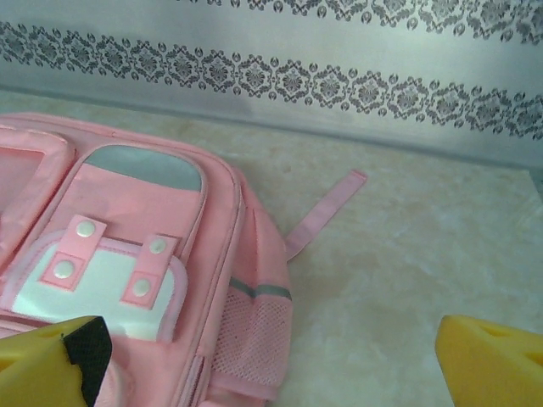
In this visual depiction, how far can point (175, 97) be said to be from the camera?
0.58 meters

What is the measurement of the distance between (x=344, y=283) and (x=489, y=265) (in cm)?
18.4

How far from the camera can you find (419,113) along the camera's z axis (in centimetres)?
52.0

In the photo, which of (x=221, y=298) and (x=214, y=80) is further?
(x=214, y=80)

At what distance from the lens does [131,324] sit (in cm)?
23.2

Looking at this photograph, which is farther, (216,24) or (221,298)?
(216,24)

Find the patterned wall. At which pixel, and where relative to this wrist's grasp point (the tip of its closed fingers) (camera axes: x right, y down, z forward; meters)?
(339, 76), offset (0.102, -0.232, 0.409)

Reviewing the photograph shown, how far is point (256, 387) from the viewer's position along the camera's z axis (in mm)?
251

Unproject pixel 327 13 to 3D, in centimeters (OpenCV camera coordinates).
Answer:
(7.5, -26.0, 44.3)

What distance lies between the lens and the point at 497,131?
0.52 metres

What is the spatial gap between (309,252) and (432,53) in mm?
323

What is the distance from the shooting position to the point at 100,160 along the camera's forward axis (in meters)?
0.30

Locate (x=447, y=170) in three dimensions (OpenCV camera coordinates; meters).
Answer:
(0.271, -0.057, 0.511)

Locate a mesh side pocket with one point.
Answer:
(254, 335)

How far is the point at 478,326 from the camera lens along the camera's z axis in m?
0.08

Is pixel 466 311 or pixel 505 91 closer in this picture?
pixel 466 311

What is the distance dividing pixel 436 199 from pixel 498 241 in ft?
0.30

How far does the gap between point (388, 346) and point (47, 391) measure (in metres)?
0.32

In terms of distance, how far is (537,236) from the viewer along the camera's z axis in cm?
43.3
